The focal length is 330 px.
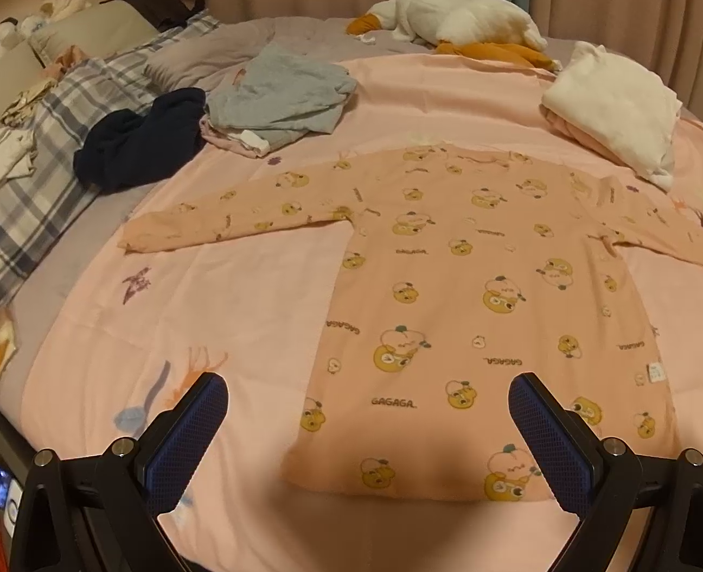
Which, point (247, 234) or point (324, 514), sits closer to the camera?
point (324, 514)

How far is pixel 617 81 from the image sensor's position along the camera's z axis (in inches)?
14.90

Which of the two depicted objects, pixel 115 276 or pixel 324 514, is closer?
pixel 324 514

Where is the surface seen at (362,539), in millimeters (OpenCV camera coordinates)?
(5, 177, 186)

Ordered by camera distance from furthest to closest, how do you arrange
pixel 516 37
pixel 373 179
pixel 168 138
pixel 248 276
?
1. pixel 516 37
2. pixel 168 138
3. pixel 373 179
4. pixel 248 276

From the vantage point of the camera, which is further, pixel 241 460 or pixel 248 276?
pixel 248 276

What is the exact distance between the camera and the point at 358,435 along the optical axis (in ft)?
0.77

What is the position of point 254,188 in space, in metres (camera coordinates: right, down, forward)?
(-0.143, -0.141, 0.459)

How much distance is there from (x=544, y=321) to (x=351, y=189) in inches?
11.31

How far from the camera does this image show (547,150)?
18.27 inches

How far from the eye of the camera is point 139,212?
445mm

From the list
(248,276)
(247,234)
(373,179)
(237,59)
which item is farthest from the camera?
(237,59)

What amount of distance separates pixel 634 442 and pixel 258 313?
1.232 feet

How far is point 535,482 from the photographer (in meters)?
0.19

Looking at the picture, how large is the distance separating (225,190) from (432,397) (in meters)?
0.41

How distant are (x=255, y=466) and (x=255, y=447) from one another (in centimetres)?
1.6

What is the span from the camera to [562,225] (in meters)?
0.36

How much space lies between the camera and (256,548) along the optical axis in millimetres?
184

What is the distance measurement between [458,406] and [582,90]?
579 mm

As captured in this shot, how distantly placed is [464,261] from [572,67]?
496mm

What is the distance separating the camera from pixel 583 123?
1.420ft

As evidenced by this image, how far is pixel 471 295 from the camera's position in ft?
1.00

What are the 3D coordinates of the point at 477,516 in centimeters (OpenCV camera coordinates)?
(8.7, 16.5, 18.4)
